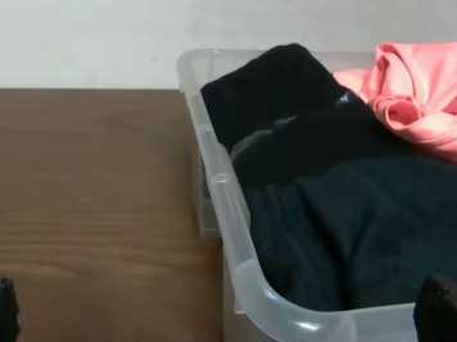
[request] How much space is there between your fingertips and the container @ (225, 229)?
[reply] The gap is 3in.
